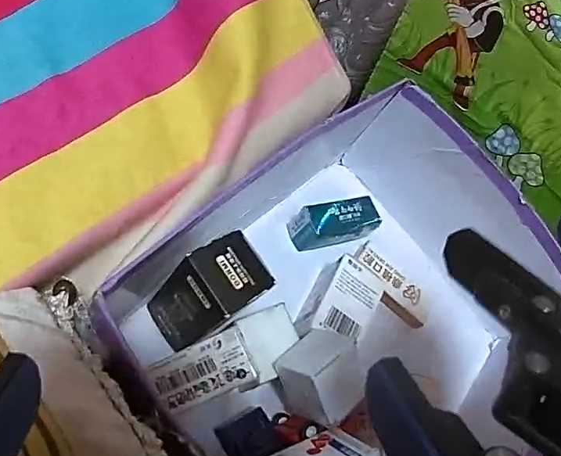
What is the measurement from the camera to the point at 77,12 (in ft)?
0.825

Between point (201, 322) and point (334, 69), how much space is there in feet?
0.657

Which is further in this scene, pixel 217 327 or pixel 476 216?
pixel 476 216

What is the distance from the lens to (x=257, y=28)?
0.255 m

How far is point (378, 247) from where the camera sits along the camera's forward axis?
40.3cm

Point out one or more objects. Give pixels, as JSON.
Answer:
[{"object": "purple carton", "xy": [362, 116]}]

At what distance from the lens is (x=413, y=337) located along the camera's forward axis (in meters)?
0.392

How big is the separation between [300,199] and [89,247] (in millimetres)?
231

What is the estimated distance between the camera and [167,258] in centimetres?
23.5

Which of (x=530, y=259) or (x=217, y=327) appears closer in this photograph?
(x=217, y=327)

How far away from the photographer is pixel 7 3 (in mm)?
242

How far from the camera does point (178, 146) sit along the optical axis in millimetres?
244

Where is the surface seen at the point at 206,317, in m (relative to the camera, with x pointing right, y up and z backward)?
(-0.039, -0.048, -0.253)

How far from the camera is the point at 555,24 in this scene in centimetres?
47.9

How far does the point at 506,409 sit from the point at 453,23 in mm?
582

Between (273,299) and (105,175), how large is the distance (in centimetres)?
17.3

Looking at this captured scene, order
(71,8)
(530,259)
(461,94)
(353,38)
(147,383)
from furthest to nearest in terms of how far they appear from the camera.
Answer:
(353,38) → (461,94) → (530,259) → (71,8) → (147,383)

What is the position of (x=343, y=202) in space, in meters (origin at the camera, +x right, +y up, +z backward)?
(0.051, 0.021, -0.386)
